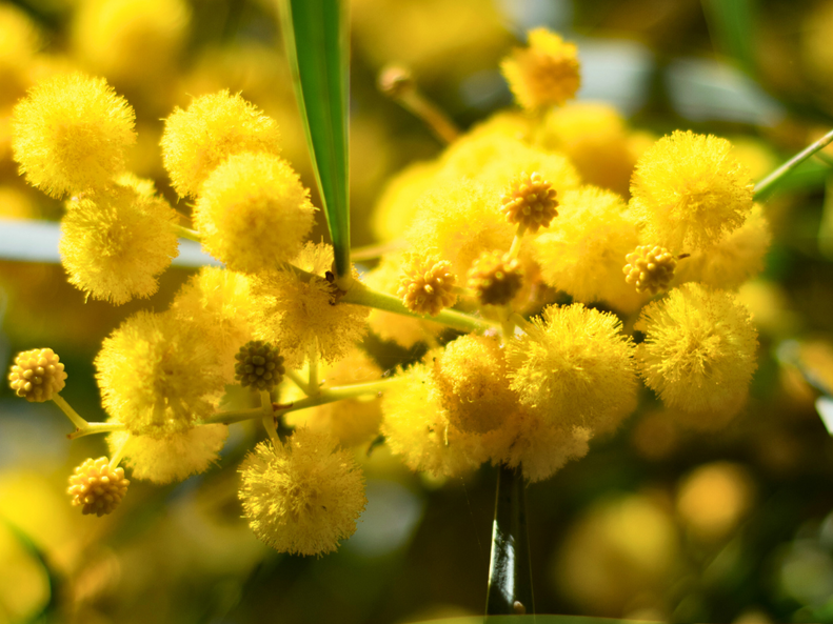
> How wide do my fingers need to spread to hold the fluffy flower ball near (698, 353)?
1.1cm.
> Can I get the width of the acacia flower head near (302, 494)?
1.1cm.
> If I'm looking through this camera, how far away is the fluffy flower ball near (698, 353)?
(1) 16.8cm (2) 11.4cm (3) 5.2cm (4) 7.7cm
(2)
